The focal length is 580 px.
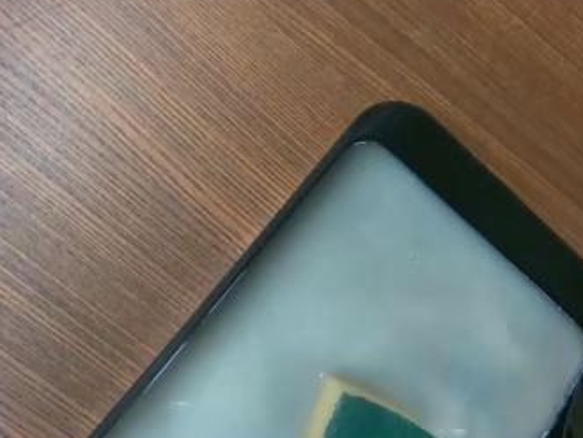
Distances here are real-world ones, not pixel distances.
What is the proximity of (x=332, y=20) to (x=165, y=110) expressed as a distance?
100 mm

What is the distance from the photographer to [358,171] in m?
0.29

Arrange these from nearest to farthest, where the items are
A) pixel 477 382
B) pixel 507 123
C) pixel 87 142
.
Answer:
pixel 87 142 → pixel 477 382 → pixel 507 123

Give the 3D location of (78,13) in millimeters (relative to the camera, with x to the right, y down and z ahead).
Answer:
(-102, -98, 271)

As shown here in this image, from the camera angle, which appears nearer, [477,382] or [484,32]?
[477,382]

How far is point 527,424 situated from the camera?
0.29 m

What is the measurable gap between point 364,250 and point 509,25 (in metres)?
0.16

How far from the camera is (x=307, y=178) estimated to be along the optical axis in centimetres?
27.8

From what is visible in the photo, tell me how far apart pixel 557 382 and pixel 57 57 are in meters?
0.29

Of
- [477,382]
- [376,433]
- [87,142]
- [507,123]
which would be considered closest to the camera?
[376,433]

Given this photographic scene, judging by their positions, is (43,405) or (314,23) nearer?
(43,405)

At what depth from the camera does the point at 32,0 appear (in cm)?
26.7

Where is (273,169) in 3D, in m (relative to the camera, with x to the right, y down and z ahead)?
(-0.009, -0.024, 0.283)

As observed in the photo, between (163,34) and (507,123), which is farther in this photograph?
(507,123)

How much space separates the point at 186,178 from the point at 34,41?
95 millimetres

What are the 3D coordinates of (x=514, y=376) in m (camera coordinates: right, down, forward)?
(0.113, 0.080, 0.293)

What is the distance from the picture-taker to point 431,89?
308 mm

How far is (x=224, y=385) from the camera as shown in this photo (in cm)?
26.2

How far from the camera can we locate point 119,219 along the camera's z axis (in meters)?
0.26

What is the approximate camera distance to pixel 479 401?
11.32 inches

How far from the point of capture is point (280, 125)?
0.940 feet

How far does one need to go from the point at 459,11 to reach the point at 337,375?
0.21 metres

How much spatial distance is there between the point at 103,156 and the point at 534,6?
0.830 ft
